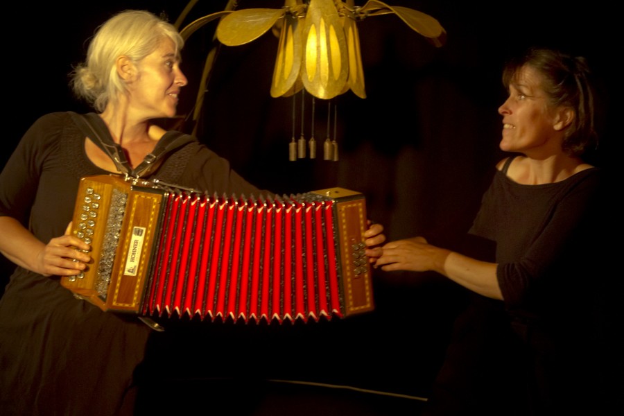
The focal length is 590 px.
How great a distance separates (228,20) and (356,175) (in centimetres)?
109

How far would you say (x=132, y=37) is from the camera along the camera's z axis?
2.05 meters

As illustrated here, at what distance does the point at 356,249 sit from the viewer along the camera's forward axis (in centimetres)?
194

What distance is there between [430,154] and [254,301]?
1269 millimetres

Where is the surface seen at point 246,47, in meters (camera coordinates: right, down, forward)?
(-0.34, -0.82, 3.01)

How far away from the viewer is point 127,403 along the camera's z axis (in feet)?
6.61

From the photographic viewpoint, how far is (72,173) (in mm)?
1957

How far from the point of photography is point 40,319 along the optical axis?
1928 millimetres

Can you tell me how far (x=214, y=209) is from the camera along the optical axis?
6.39 feet

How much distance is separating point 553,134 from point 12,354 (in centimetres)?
196

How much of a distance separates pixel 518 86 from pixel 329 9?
2.33ft

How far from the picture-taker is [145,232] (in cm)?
179

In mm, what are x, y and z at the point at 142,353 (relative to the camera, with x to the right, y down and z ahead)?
(-580, 499, 2012)

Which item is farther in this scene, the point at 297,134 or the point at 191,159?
the point at 297,134

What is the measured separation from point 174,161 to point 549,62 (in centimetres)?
134

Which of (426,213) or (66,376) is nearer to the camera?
(66,376)

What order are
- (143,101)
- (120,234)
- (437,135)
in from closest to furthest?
1. (120,234)
2. (143,101)
3. (437,135)

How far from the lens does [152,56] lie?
6.82 ft

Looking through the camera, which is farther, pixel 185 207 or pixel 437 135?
pixel 437 135

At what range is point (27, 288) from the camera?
1.98 metres

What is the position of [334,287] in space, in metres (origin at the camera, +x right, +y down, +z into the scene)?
(0.08, 0.27, 1.97)

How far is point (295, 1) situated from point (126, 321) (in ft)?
4.23

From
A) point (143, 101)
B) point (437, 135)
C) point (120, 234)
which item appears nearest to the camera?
point (120, 234)
